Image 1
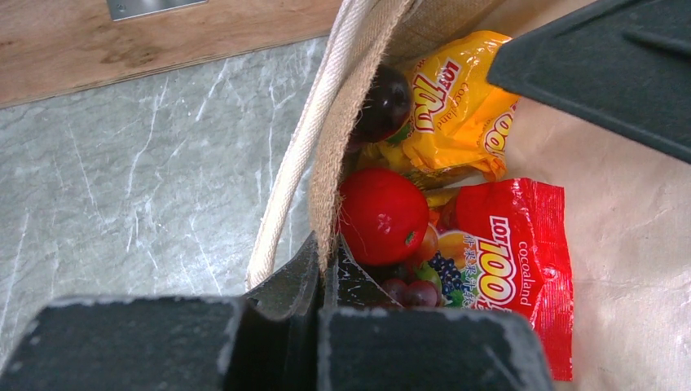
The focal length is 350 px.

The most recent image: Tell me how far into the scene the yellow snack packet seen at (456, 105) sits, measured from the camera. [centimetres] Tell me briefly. Looks like 26.7 cm.
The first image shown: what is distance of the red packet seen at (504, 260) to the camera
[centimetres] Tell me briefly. Close to 24.4 cm.
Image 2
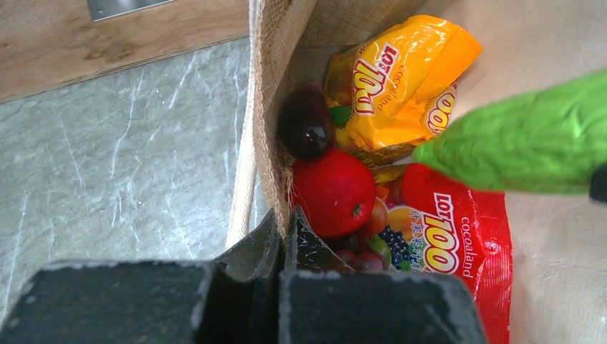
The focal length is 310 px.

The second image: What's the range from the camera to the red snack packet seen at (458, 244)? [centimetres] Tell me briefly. Maybe 22.4 cm.
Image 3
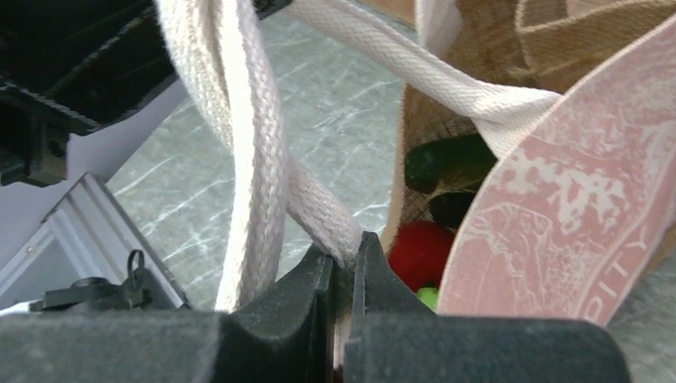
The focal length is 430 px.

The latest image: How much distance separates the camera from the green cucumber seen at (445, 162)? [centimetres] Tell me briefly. 31.0 cm, roughly.
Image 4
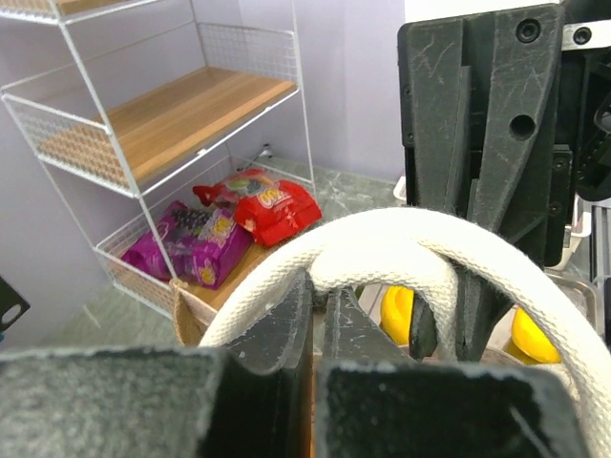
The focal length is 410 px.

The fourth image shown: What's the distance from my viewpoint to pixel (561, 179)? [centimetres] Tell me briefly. Roughly 15.2 cm.
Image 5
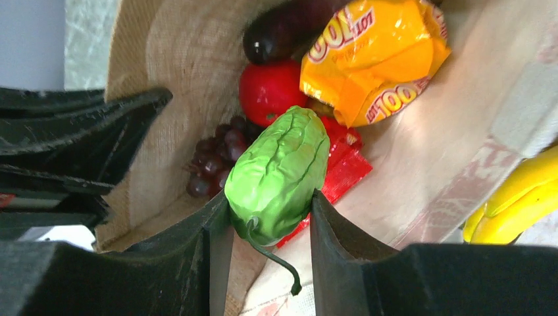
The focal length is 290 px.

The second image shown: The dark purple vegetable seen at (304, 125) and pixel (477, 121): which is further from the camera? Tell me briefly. the dark purple vegetable seen at (304, 125)
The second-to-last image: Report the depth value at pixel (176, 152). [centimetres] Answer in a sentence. It's roughly 48.9 cm from the lens.
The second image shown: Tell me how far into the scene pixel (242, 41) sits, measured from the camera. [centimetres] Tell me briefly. 38.1 cm from the camera.
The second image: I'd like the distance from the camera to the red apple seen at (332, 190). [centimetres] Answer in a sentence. I'd say 24.5 cm.
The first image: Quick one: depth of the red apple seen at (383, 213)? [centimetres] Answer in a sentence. The red apple seen at (383, 213) sits about 25.4 cm away.
